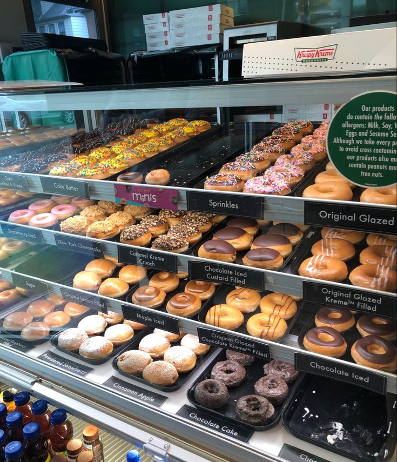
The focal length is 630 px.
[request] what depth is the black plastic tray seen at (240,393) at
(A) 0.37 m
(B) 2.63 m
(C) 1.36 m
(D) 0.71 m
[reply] C
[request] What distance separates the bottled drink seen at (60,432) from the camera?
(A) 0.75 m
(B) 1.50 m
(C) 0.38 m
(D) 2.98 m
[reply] B
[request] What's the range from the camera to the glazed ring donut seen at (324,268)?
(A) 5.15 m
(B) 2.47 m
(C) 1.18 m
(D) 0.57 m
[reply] C
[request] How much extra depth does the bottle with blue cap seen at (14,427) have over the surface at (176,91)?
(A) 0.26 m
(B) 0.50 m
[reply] A
